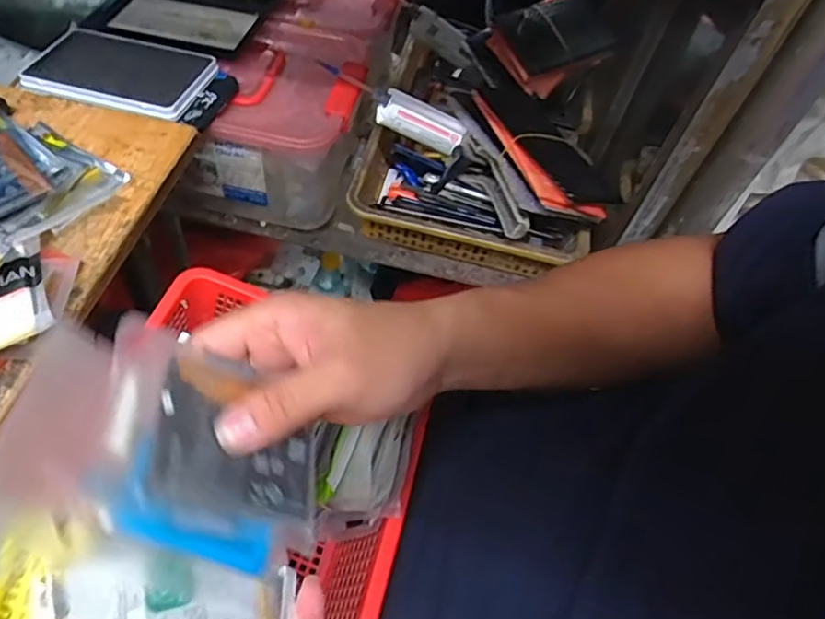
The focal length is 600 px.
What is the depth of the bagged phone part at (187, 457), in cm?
27.1
